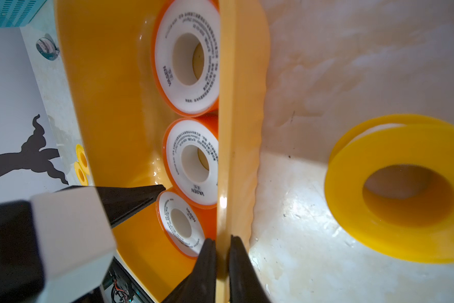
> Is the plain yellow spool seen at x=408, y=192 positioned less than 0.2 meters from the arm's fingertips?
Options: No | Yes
Yes
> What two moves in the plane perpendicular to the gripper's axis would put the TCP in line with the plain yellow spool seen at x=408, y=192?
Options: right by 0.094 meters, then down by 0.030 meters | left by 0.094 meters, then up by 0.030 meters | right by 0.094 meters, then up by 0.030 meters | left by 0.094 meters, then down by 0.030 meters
right by 0.094 meters, then up by 0.030 meters
